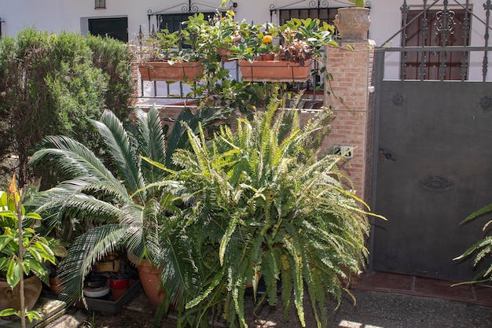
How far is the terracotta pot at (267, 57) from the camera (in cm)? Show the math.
Endpoints: (260, 56), (274, 57)
Physical size ~ 14.1 cm
Size in the image = sqrt((274 - 260)**2 + (57 - 56)**2) = 14 px
Focal length ~ 550 px
Depth = focal length * physical size / size in the image = 550 * 14.1 / 14 = 553.9 cm
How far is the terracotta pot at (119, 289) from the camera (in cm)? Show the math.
Endpoints: (117, 277), (116, 300)
Physical size ~ 21.7 cm
Size in the image = sqrt((117 - 116)**2 + (300 - 277)**2) = 23 px
Depth = focal length * physical size / size in the image = 550 * 21.7 / 23 = 518.9 cm
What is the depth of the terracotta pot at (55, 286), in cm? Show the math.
Endpoints: (55, 277), (56, 293)
Physical size ~ 16.0 cm
Size in the image = sqrt((56 - 55)**2 + (293 - 277)**2) = 16 px
Depth = focal length * physical size / size in the image = 550 * 16.0 / 16 = 550.0 cm
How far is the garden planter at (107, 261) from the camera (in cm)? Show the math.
Endpoints: (94, 264), (120, 264)
Physical size ~ 26.3 cm
Size in the image = 120 - 94 = 26 px
Depth = focal length * physical size / size in the image = 550 * 26.3 / 26 = 556.3 cm
